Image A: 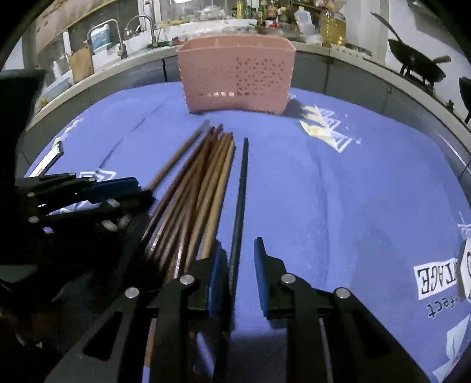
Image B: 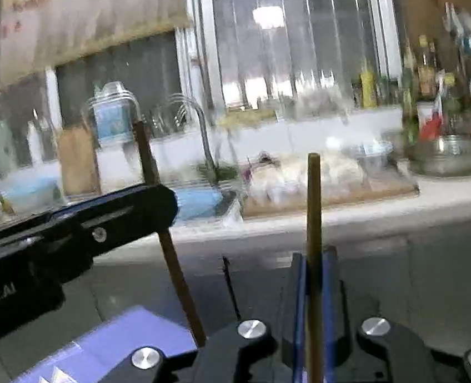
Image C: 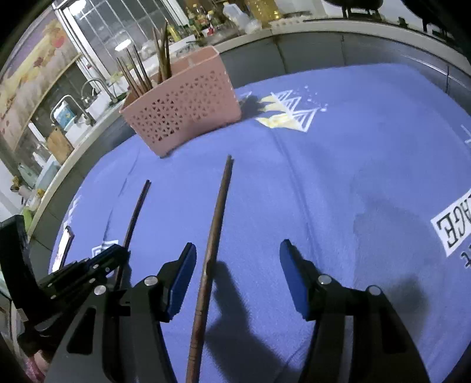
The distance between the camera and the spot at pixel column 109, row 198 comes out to 27.7 cm.
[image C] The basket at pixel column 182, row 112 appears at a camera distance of 22.3 cm.
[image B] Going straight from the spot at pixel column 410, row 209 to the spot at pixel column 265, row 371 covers 62.1 cm.
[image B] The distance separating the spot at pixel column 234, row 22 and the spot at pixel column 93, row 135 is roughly 71.0 cm.
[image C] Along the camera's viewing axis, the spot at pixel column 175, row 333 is 11.3 cm out.
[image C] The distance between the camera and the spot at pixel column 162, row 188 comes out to 22.2 cm.
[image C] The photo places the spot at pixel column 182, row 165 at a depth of 23.3 cm.
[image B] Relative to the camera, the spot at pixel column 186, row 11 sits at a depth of 115.3 cm.
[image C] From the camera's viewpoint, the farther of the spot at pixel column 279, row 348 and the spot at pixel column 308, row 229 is the spot at pixel column 308, row 229.
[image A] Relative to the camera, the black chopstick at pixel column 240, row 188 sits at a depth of 16.1 cm.
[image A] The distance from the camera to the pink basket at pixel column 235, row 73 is 20.0 cm.
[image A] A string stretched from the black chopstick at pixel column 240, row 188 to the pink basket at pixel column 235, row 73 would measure 16.5 cm.
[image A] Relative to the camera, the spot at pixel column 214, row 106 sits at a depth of 24.4 cm.
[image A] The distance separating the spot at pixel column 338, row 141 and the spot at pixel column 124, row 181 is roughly 25.2 cm.
